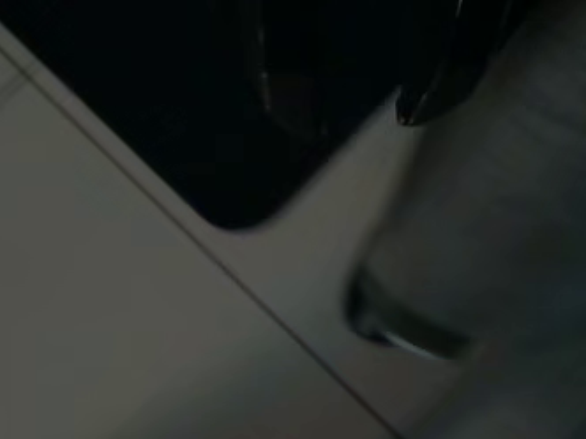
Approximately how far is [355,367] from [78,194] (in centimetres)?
29.7

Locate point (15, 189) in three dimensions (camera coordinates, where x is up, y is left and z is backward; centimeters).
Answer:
(2.8, 25.8, -65.0)

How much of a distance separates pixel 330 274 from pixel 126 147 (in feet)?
0.737

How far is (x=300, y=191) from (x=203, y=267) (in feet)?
0.367

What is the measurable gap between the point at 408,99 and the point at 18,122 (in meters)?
0.621

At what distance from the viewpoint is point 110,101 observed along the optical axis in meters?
0.664

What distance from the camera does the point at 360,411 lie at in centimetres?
60.6

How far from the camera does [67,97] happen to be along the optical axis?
26.20 inches

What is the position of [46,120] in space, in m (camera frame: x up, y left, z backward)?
(0.094, 0.233, -0.661)

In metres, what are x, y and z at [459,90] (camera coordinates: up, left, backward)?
(0.018, -0.023, -0.097)

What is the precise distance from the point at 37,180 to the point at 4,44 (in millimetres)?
143

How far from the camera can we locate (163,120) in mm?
660

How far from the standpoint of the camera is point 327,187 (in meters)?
0.646

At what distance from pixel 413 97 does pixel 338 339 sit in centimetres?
52.9

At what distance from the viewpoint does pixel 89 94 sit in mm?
666

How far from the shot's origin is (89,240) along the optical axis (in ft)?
2.100

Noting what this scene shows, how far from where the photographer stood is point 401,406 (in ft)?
1.988

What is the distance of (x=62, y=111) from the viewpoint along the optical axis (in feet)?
2.175
